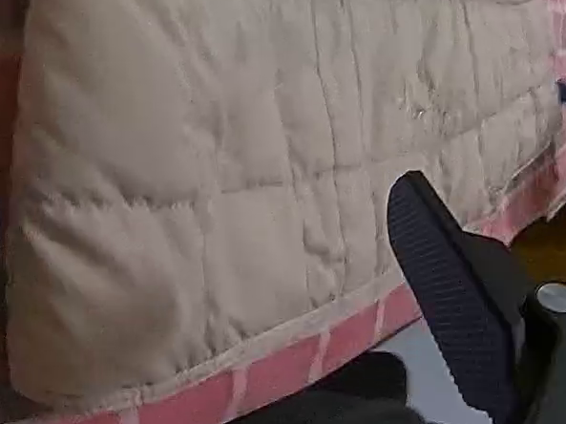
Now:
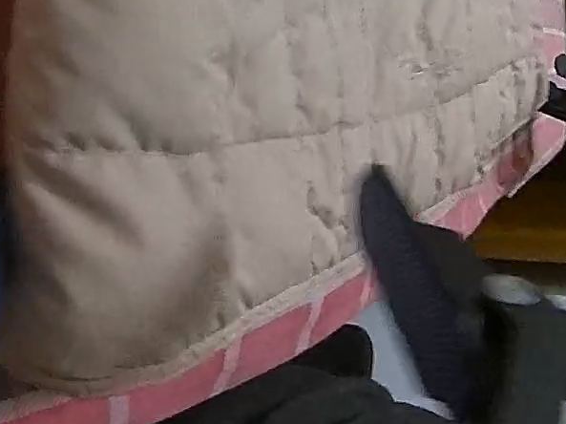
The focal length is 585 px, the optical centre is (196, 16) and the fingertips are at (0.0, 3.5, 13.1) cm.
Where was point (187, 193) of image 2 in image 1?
[170, 240]
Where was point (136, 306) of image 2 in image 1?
[128, 335]
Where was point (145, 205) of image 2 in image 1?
[132, 250]
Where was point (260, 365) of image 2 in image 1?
[273, 390]
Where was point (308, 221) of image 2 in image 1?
[304, 259]
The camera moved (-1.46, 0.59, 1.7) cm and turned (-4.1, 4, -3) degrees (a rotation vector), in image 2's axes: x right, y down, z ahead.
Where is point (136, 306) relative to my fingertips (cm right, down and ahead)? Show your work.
In image 1: (128, 335)
Lens distortion: large, but it mostly cancels out here
Without the rotation = (128, 335) rotated by (4.1, -4, 3) degrees = (74, 281)
Parallax in x = 74 - 136 = -62 px
Pixels from centre = 74 - 196 = -122 px
Depth = (focal length * move right - pixels from centre * move ahead) / parallax = (585 * (-1.46) - (-122) * 1.7) / (-62) = (-854.1 - (-207.4)) / (-62) = -646.7 / (-62) = 10.4 cm
Right of the camera: about -1.2 cm
Down from the camera: about 5.7 cm
From the fingertips = (right, down, depth) - fingertips = (-1.2, 5.7, 10.4) - (0.0, 3.5, 13.1) = (-1.2, 2.2, -2.7) cm
Between the fingers? maybe
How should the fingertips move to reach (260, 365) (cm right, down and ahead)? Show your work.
In image 1: (273, 390)
Lens distortion: large, but it mostly cancels out here
Without the rotation = (273, 390) rotated by (4.1, -4, 3) degrees = (212, 334)
Parallax in x = 212 - 260 = -48 px
Pixels from centre = 212 - 196 = 16 px
Depth = (focal length * move right - pixels from centre * move ahead) / parallax = (585 * (-1.46) - 16 * 1.7) / (-48) = (-854.1 - 27.2) / (-48) = -881.3 / (-48) = 18.4 cm
Right of the camera: about 2.3 cm
Down from the camera: about 12.6 cm
From the fingertips = (right, down, depth) - fingertips = (2.3, 12.6, 18.4) - (0.0, 3.5, 13.1) = (2.3, 9.1, 5.3) cm
Between the fingers? no
